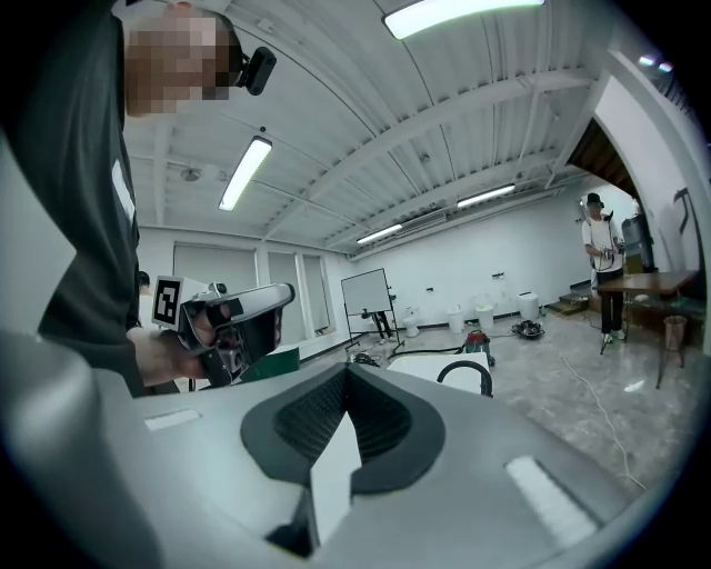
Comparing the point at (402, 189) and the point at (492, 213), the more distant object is the point at (492, 213).
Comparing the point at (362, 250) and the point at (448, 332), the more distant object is the point at (362, 250).
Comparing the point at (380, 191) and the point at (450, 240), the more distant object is the point at (450, 240).
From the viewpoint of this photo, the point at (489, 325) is 2.96 meters away.
